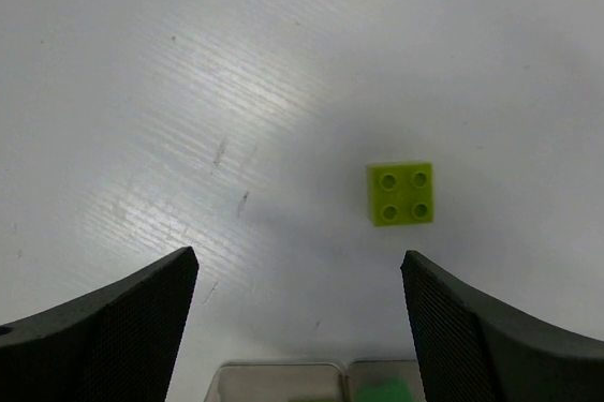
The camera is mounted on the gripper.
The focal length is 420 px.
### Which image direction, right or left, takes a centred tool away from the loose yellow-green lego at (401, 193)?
left

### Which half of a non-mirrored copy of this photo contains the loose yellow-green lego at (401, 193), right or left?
right

